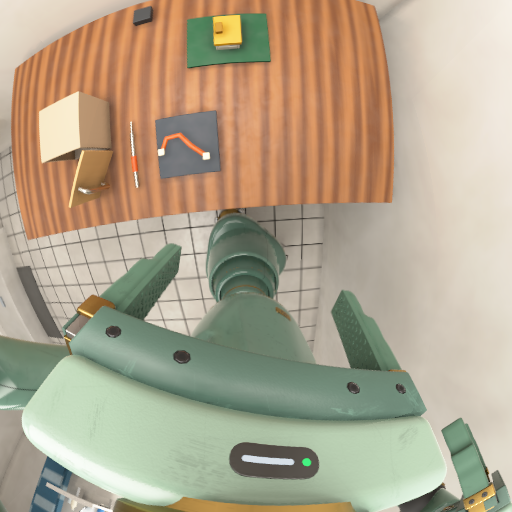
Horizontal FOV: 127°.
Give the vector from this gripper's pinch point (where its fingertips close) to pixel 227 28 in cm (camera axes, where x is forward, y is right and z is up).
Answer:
(19.0, -6.8, 53.7)

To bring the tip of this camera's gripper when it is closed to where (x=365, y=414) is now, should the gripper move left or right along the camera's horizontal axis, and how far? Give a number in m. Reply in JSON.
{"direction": "right", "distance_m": 0.027}

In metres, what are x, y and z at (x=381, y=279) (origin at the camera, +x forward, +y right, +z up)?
(0.833, 0.505, -0.095)

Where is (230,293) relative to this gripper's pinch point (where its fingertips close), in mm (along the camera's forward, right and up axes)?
(666, -95, -117)

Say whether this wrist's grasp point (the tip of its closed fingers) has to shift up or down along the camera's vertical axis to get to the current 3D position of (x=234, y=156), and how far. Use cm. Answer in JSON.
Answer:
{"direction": "up", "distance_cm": 25.1}

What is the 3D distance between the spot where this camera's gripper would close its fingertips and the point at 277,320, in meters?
0.45

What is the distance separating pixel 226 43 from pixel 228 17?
0.271ft

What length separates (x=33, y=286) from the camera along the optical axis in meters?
1.47

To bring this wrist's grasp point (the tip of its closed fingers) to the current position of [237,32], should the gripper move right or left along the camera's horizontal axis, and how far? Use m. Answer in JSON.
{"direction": "left", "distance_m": 0.045}

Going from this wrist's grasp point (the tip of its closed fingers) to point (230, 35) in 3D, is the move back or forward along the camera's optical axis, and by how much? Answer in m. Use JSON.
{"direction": "forward", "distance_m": 0.200}

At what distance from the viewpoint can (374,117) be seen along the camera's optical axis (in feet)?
1.58

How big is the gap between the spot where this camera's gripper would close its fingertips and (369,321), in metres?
0.07

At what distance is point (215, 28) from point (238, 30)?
0.175ft

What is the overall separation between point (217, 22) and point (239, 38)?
6.8 cm

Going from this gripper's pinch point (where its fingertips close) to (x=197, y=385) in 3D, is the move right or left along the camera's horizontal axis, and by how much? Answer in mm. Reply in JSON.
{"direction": "left", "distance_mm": 17}

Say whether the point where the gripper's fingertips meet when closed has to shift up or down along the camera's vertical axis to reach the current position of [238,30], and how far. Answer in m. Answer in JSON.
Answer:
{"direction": "up", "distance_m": 0.531}

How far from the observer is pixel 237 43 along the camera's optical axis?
0.37 meters

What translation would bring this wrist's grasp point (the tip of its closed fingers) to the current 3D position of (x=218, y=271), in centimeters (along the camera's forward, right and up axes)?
(80.6, -16.0, -4.8)

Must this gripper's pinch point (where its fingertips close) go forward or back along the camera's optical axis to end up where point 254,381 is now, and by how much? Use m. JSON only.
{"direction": "back", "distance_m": 0.098}

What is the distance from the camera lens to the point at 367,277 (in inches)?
37.46
